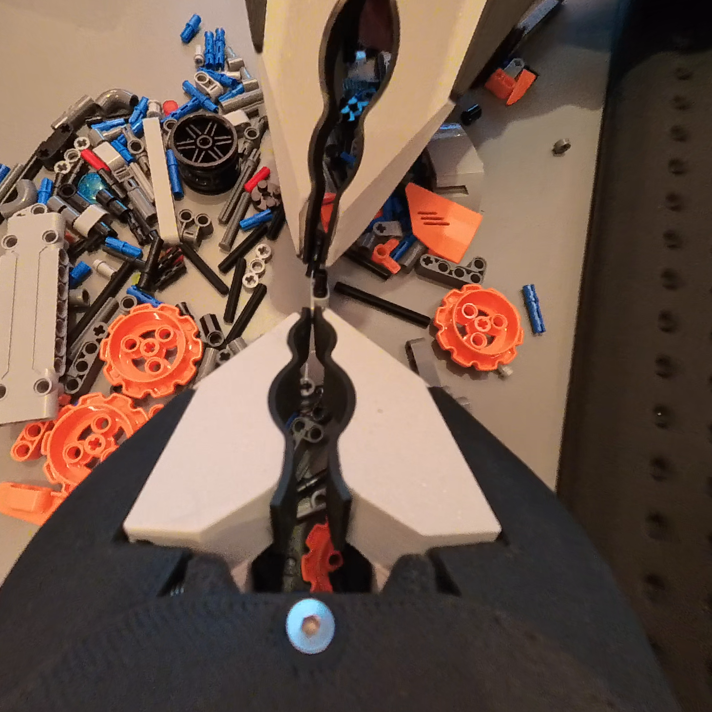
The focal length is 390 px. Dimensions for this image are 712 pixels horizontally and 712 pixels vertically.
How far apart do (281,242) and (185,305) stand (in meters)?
0.055

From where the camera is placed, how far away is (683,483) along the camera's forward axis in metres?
0.170

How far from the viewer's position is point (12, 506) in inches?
5.17

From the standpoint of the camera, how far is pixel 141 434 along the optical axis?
7.8 cm

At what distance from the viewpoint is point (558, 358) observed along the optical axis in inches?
7.77

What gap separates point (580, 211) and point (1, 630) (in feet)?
0.870

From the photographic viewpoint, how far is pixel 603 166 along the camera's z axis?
22.6 centimetres

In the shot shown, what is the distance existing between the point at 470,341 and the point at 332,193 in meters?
0.097

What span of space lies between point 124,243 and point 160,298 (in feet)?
0.096

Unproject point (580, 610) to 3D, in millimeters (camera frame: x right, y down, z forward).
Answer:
(30, 35, 58)

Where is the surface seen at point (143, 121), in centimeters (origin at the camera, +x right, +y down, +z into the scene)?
(-10.6, -11.6, 18.1)

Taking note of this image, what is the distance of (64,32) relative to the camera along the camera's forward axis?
19.4cm

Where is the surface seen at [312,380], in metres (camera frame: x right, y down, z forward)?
(-0.020, 0.010, 0.164)

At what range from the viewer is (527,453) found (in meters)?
0.182

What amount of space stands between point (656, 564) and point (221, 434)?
17.0 cm

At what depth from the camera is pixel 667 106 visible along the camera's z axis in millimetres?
225

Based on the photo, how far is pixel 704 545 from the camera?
6.49 inches

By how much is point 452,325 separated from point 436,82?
3.60 inches
